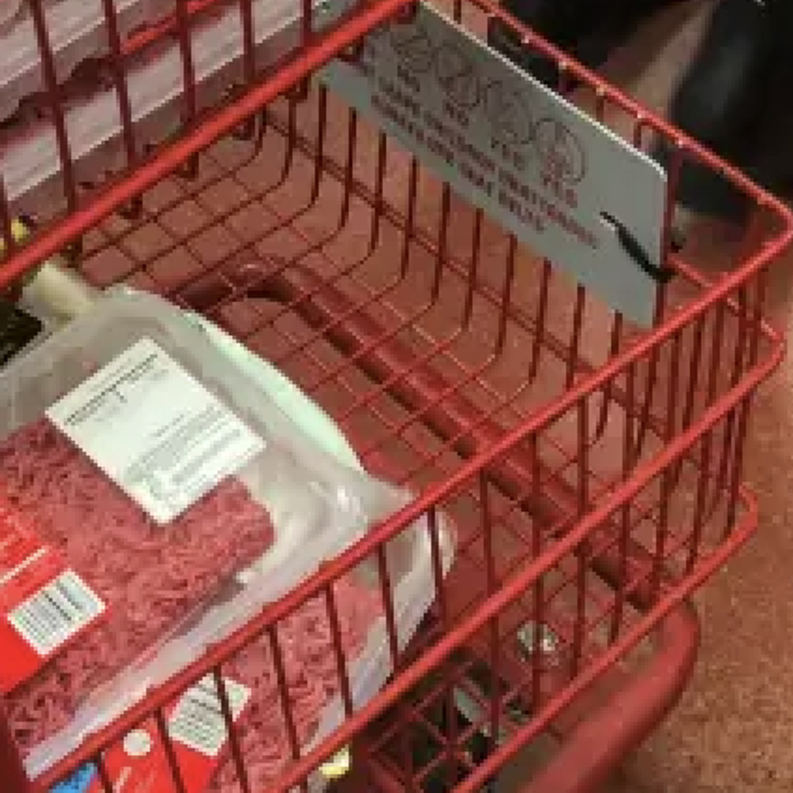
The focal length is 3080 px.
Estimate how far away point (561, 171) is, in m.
1.25
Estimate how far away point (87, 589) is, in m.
1.30
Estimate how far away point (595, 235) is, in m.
1.25
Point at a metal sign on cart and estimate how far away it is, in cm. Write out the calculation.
Pixel: (516, 152)
Edge pixels: (370, 38), (657, 278)
Size in pixels = √((657 - 370)² + (278 - 38)²) = 374 px
True size ≈ 15.4 cm
Depth = focal length × true size / size in pixels = 3080 × 15.4 / 374 = 126.8 cm
